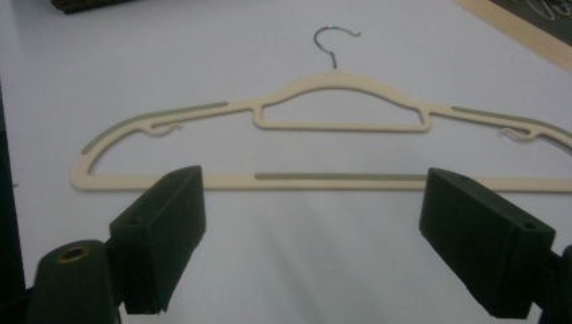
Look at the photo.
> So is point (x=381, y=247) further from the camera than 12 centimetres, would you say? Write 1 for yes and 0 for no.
1
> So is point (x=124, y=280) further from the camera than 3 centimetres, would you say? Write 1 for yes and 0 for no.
1
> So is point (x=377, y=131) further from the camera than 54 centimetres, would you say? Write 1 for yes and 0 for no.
0
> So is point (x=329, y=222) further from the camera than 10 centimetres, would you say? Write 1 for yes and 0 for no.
1
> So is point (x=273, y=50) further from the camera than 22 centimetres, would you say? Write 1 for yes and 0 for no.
1
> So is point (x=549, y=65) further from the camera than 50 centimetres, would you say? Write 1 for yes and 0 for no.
0
